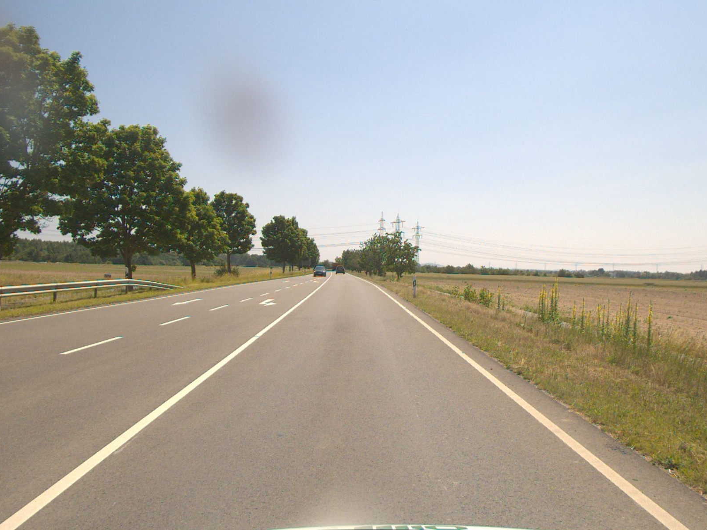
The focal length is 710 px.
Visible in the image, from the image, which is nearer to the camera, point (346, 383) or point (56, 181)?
point (346, 383)

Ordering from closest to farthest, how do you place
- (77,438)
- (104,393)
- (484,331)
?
(77,438) → (104,393) → (484,331)

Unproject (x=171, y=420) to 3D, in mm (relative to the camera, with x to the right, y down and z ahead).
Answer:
(-1781, 1451, 7042)

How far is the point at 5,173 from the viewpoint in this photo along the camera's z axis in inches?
908

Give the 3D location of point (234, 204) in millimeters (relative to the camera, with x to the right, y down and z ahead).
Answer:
(-11914, -5752, 71881)

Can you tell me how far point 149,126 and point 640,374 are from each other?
3770 centimetres

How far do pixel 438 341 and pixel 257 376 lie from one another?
5.71 meters

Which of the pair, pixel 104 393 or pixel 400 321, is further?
pixel 400 321

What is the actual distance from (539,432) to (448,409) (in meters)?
1.28

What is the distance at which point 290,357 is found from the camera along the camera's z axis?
1201 cm

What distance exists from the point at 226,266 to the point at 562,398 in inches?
2575

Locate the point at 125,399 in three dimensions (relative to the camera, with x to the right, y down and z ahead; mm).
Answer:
(-2596, 1461, 8223)

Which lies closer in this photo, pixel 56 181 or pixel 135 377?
pixel 135 377

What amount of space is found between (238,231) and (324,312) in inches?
1928

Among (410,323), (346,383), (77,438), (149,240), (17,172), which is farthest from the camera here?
(149,240)

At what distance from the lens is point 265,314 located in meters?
22.0

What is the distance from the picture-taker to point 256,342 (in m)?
14.1

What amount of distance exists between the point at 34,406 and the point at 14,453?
1944 millimetres

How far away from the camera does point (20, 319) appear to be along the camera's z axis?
19.3 meters

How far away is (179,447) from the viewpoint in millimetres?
5972

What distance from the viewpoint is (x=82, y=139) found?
25.8 meters

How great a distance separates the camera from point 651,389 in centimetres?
880

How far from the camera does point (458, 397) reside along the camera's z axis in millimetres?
8322
